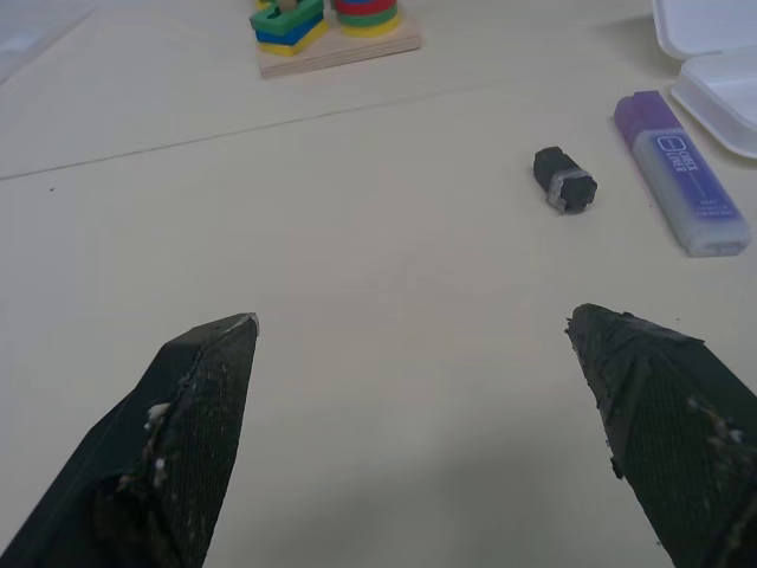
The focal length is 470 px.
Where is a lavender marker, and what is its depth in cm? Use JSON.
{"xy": [707, 225], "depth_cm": 20.5}
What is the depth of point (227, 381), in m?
0.082
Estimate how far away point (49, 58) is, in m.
0.438
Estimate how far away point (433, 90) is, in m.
0.329
